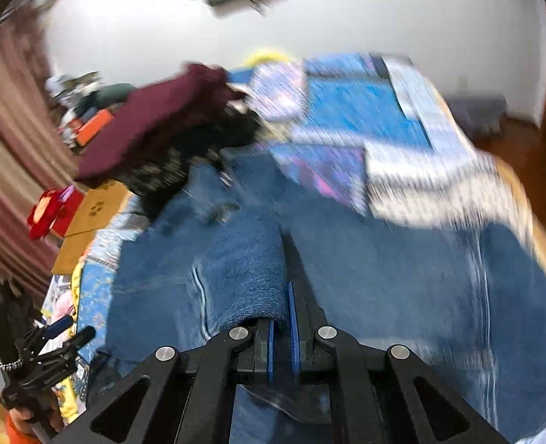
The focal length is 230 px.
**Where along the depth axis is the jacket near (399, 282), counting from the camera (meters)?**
0.168 meters.

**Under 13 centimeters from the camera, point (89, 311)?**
No.

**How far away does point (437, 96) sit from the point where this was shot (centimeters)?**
42.8 centimeters.

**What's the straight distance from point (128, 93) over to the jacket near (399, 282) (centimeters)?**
175.7 centimeters.

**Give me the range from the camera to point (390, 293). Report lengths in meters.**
0.165 meters.

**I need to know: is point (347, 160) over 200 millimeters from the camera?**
Yes.

